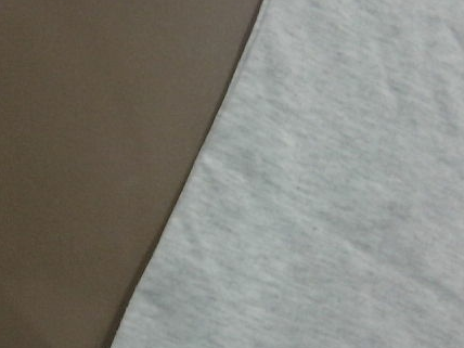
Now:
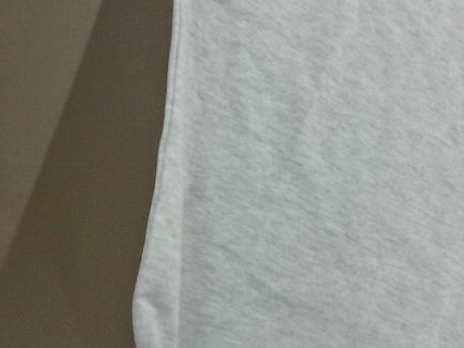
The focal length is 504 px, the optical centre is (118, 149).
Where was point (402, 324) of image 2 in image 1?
out of view
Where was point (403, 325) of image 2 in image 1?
out of view
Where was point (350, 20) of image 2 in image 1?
out of view
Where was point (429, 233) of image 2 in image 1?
out of view
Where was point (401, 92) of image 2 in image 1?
out of view
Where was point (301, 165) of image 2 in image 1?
out of view
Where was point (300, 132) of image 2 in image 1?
out of view
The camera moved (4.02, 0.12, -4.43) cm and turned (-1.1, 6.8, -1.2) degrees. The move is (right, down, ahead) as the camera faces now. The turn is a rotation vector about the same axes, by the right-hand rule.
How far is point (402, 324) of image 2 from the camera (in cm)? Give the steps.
Same point in image 1: out of view, so can't triangulate
Depth ≈ 25.4 cm
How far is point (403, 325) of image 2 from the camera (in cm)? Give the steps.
Same point in image 1: out of view, so can't triangulate
Depth ≈ 25.4 cm
